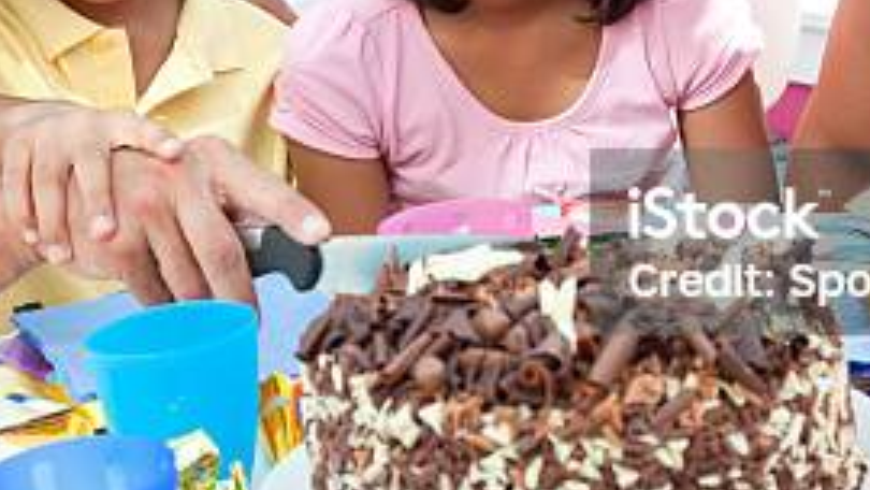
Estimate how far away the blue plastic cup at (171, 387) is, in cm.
105.8
